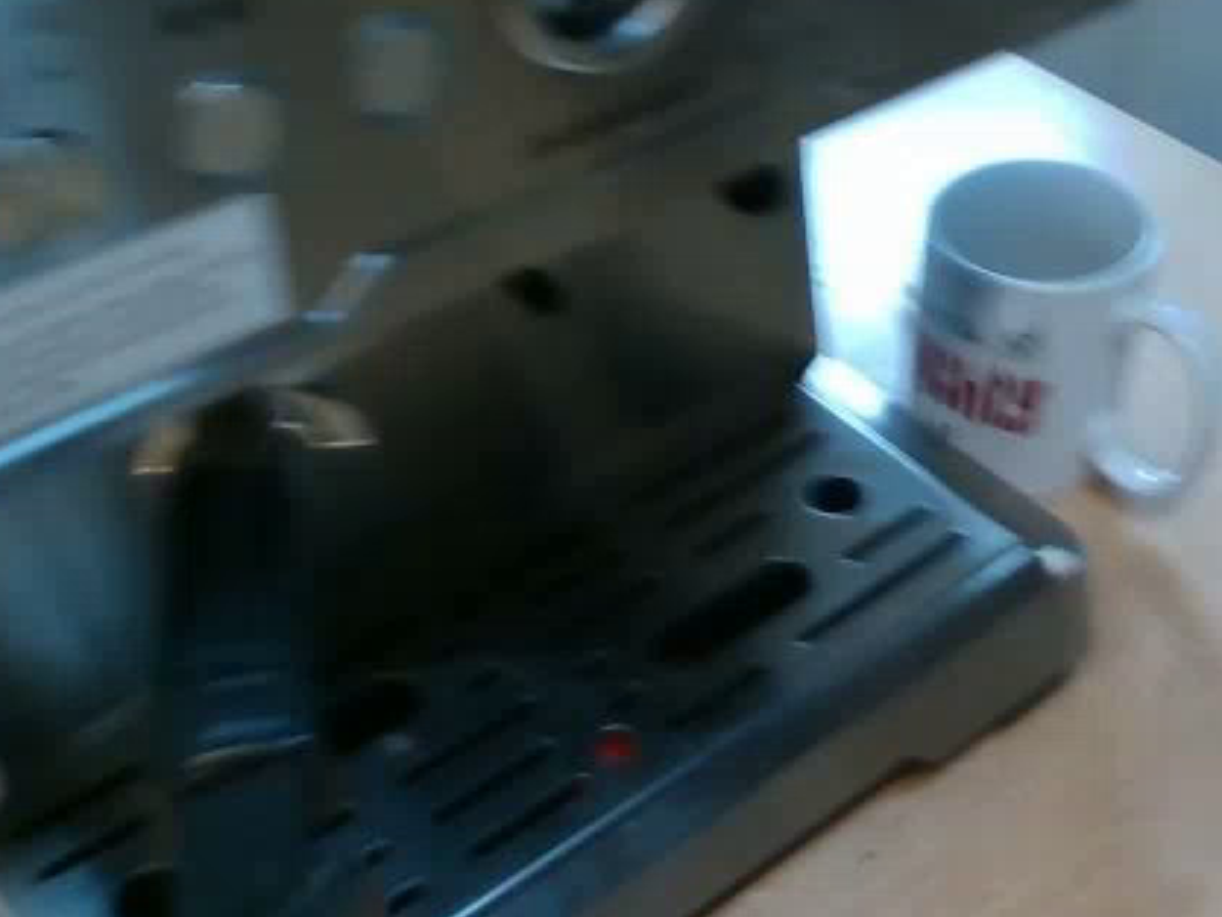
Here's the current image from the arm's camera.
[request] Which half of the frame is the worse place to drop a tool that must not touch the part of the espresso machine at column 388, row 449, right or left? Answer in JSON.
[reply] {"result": "left"}
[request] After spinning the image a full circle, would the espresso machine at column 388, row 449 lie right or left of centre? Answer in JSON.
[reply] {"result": "left"}
